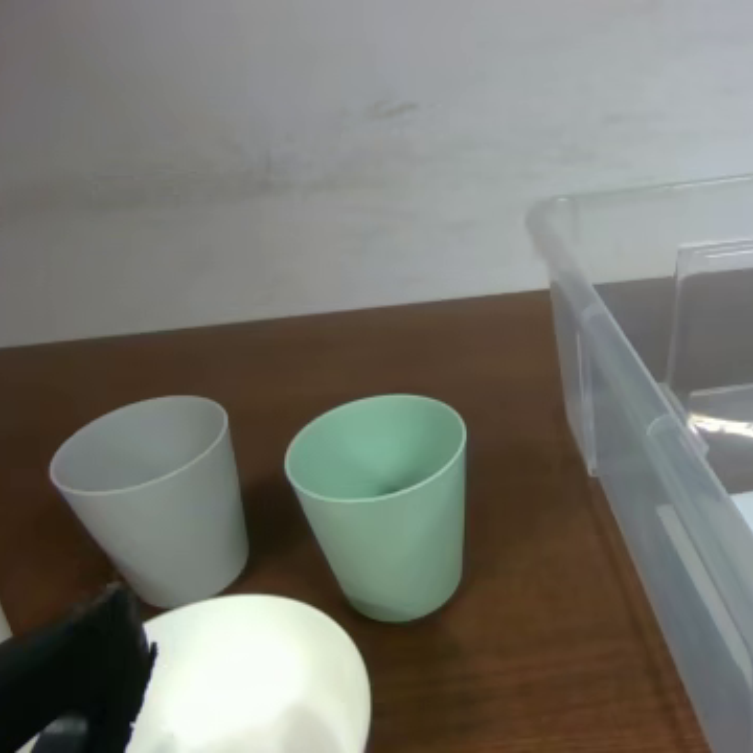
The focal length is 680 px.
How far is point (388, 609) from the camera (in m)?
0.30
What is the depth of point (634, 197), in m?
0.40
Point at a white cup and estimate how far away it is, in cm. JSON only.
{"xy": [120, 450], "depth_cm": 33.8}
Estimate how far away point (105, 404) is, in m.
0.52
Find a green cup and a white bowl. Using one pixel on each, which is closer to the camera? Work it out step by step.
Green cup: at (375, 459), depth ≈ 33.6 cm
White bowl: at (258, 682), depth ≈ 27.0 cm
Depths: 27.0 < 33.6
Closer: white bowl
